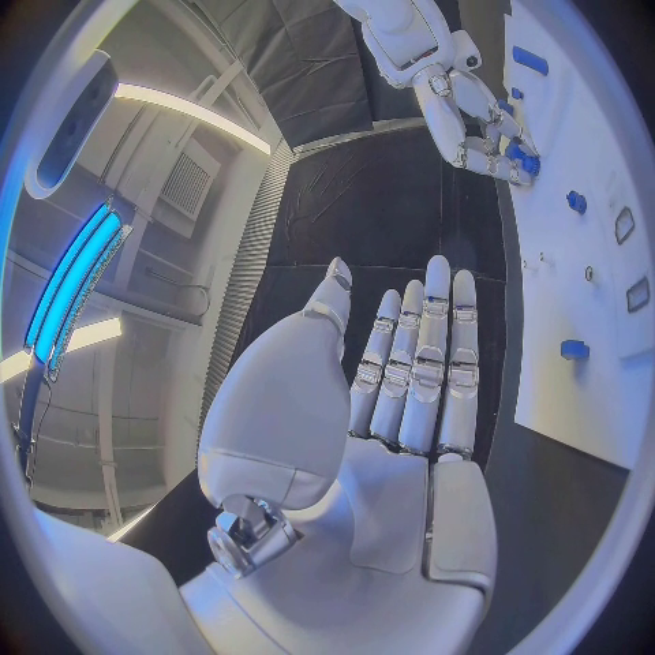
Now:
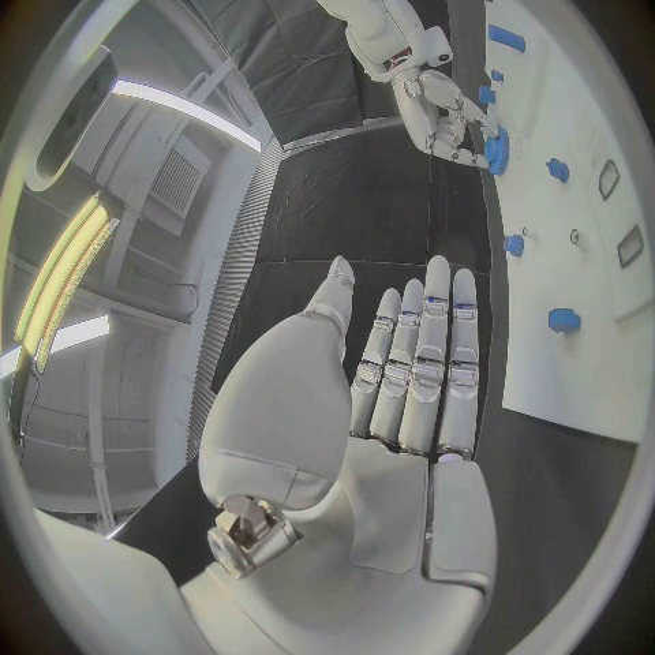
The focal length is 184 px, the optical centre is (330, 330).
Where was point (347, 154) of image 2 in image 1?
[357, 158]
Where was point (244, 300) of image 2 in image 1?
[255, 304]
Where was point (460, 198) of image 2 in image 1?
[471, 203]
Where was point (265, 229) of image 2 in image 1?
[276, 233]
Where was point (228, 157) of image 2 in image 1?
[237, 160]
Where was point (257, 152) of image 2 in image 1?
[266, 154]
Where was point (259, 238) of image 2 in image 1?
[270, 241]
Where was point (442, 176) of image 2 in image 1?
[453, 180]
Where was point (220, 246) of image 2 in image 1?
[230, 248]
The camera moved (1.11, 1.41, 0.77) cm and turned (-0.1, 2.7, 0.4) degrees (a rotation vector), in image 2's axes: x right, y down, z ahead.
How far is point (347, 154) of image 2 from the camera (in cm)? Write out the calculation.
Same point in image 1: (357, 158)
Lens distortion: small
Without the rotation = (357, 158) rotated by (0.1, -2.7, -0.4) degrees = (347, 158)
Disparity in y = 158 - 154 = 4 px, too small to triangulate
Estimated depth ≈ 91.2 cm
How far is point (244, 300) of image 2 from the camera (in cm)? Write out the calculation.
Same point in image 1: (255, 304)
Lens distortion: small
Without the rotation = (255, 304) rotated by (0.1, -2.7, -0.4) degrees = (244, 304)
Disparity in y = 304 - 300 = 4 px, too small to triangulate
Estimated depth ≈ 109.9 cm
